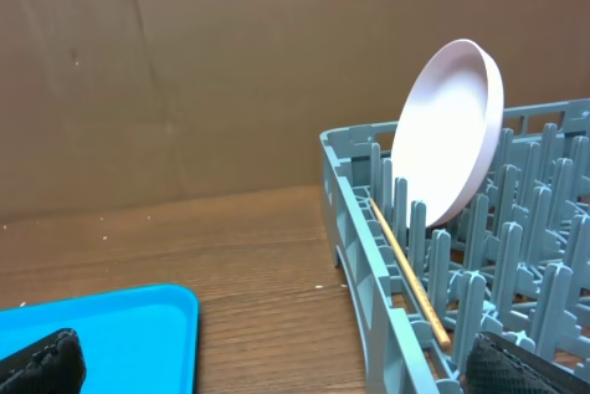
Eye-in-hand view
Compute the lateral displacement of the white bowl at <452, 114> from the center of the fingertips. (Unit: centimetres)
17.6 cm to the right
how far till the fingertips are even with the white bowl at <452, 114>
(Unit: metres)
~0.331 m
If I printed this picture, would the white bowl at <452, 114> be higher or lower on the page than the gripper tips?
higher
